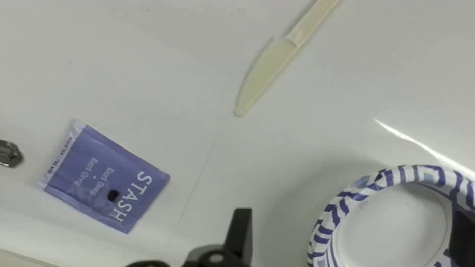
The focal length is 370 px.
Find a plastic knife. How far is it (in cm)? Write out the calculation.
Pixel: (269, 65)
Opposite edges: (269, 43), (289, 60)
Size in the image = √((289 − 269)² + (60 − 43)²) = 26 px
Actual size ≈ 1.8 cm
Depth = focal length × actual size ÷ size in the image = 370 × 1.8 ÷ 26 = 25.6 cm
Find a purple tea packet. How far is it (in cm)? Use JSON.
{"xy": [107, 180], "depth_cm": 29.4}
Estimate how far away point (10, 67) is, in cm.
25.9
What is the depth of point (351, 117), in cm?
29.3
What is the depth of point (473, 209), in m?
0.297
